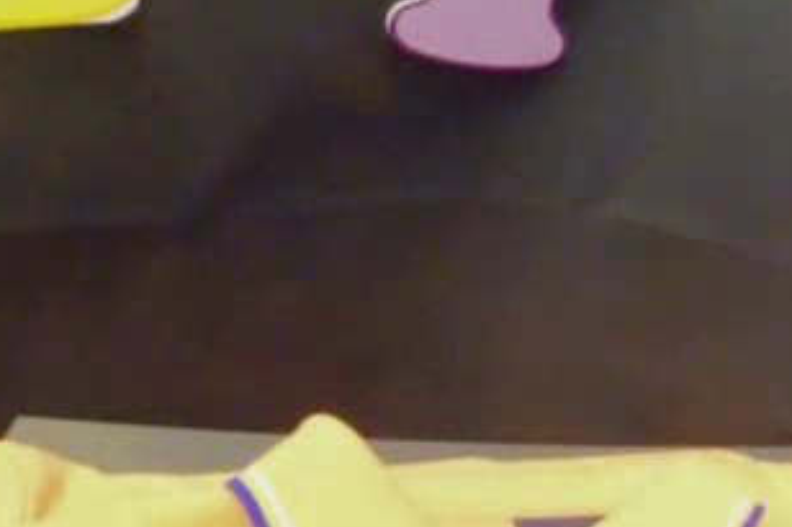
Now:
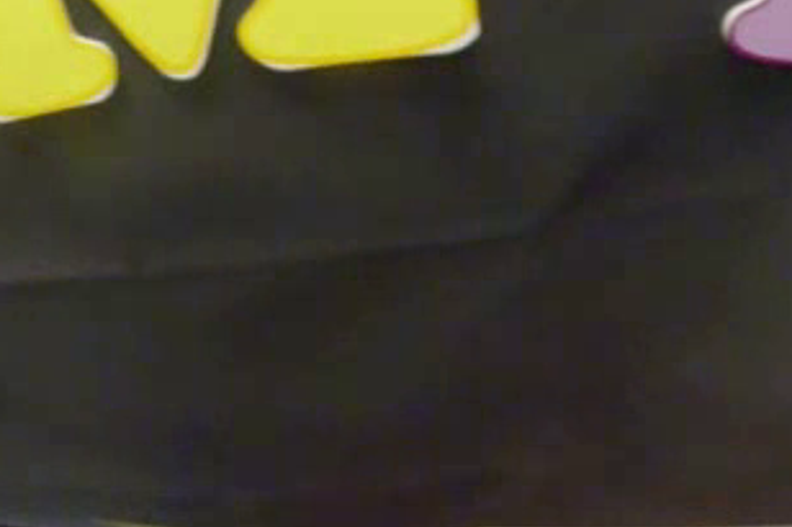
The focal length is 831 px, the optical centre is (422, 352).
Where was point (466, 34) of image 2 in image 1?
[125, 6]
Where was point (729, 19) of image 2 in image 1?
[391, 13]
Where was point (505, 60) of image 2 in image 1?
[169, 38]
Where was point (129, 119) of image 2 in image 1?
out of view
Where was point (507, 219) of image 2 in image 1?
[153, 205]
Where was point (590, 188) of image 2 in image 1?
[235, 177]
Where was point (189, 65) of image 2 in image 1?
out of view
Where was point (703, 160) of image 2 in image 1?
[352, 154]
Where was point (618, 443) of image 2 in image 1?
hidden
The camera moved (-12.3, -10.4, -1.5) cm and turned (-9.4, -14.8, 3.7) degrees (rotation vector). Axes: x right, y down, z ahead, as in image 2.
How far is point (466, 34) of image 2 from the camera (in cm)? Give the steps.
Match in image 1: (125, 6)
Lens distortion: too large to triangulate
Estimated depth ≈ 49.8 cm
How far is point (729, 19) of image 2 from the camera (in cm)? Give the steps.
Match in image 1: (391, 13)
Lens distortion: too large to triangulate
Estimated depth ≈ 49.1 cm
